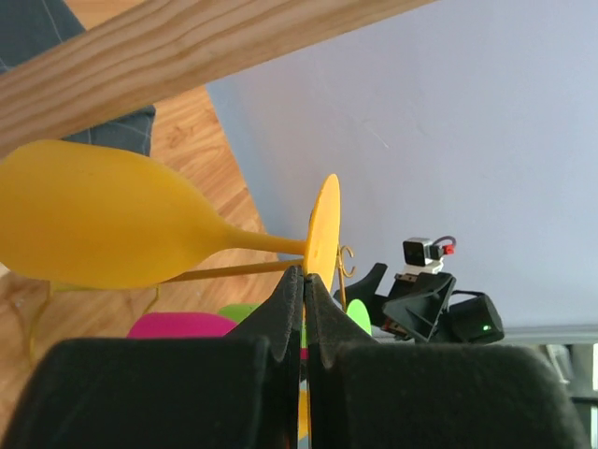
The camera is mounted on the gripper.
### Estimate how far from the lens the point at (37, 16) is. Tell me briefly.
Maybe 17.0 in.

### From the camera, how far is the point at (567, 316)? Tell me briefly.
Close to 33.9 in.

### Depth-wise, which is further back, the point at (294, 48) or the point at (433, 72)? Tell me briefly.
The point at (433, 72) is more distant.

